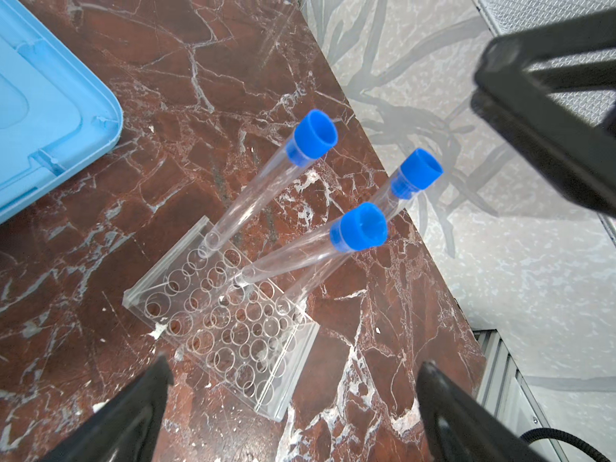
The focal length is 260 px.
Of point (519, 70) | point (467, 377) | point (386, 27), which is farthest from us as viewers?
point (386, 27)

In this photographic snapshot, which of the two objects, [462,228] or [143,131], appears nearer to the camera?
[143,131]

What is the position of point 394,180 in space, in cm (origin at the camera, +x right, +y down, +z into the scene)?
(4.0, -2.2, 12.4)

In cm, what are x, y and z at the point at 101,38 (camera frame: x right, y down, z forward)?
(-19.2, -16.7, 22.6)

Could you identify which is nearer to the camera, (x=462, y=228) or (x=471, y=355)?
(x=471, y=355)

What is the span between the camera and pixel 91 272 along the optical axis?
171 mm

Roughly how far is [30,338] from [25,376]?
0.019m

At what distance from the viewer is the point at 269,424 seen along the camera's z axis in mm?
211

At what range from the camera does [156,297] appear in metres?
0.188

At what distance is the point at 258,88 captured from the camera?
333 mm

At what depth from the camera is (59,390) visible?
14.4cm

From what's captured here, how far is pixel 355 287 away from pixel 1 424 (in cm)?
29.7

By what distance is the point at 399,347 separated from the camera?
0.337 meters

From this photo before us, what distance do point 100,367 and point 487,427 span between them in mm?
204

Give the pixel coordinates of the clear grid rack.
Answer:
(227, 320)

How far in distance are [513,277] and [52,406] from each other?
591 millimetres

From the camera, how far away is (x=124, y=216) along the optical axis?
0.193 m

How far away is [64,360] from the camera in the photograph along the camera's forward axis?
0.149 m
